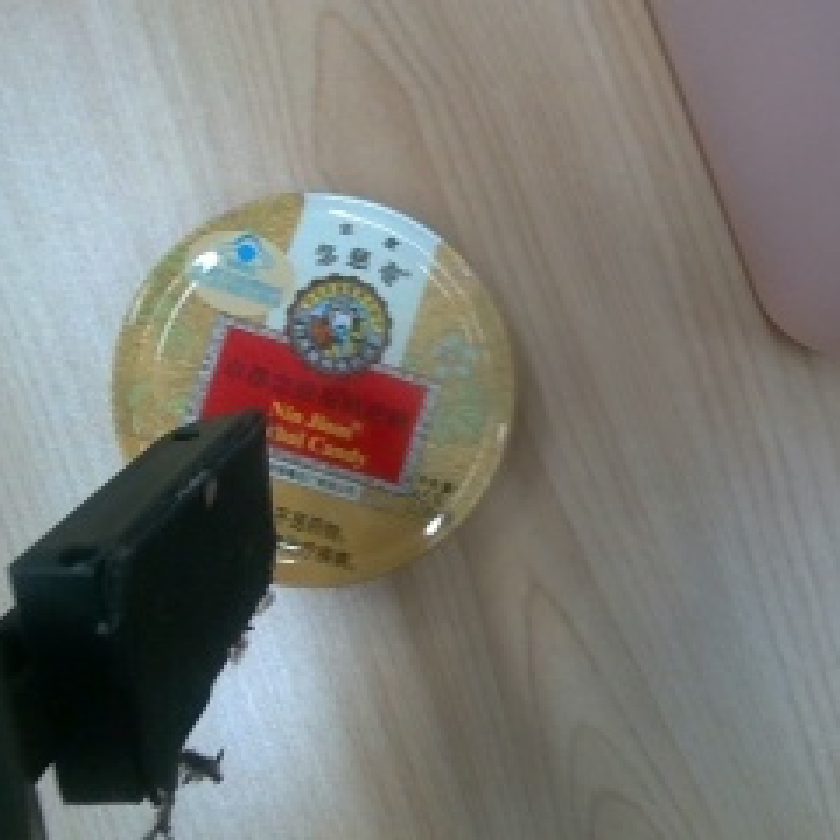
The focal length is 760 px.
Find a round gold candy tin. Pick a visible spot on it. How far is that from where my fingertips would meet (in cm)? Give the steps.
Where the fingertips would meet: pixel (555, 463), depth ~ 11.2 cm
Round gold candy tin: pixel (313, 316), depth ~ 13.4 cm
Ahead = object depth - fingertip depth = 13.4 - 11.2 = 2.2 cm
Right of the fingertips ~ -4.1 cm
Down from the fingertips ~ -2.5 cm
Total distance = sqrt(ahead**2 + right**2 + down**2) = sqrt(2.2**2 + (-4.1)**2 + (-2.5)**2) = 5.3 cm
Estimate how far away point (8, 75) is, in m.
0.152
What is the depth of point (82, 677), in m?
0.064
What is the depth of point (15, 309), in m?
0.150
